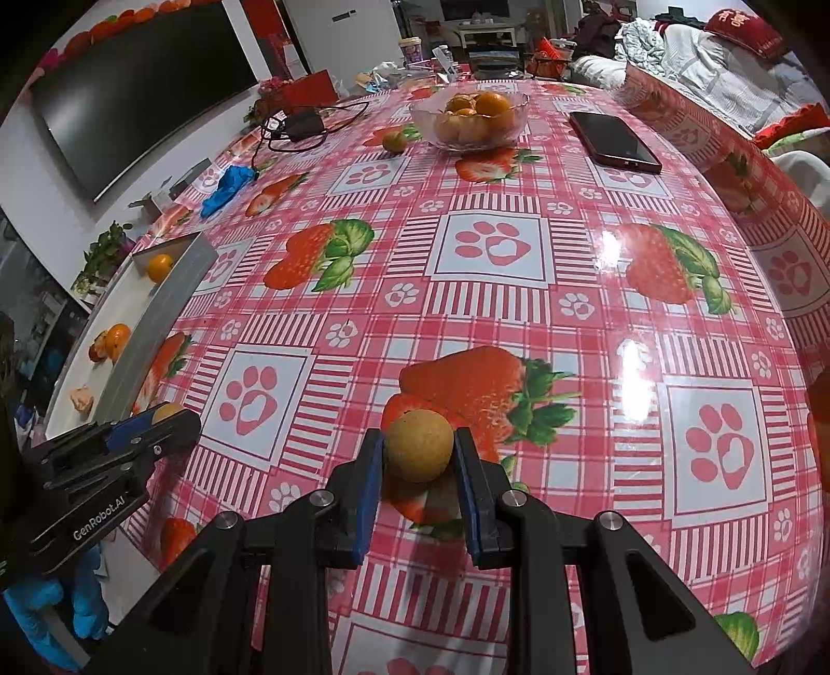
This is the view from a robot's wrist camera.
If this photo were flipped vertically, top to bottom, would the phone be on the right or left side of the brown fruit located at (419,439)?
right

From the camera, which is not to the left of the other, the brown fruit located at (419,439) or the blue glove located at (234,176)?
the brown fruit

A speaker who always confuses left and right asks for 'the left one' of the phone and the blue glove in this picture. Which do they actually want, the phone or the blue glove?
the phone

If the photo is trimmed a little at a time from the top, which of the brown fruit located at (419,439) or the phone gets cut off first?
the phone

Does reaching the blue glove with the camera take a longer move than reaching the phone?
yes

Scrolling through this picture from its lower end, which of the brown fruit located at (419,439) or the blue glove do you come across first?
the brown fruit

